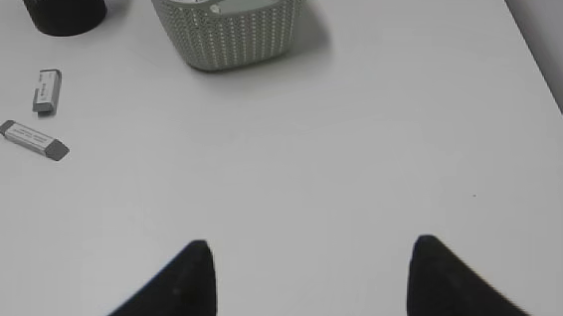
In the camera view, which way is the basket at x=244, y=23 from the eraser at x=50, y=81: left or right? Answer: Right.
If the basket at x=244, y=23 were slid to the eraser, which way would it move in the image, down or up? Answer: Down.
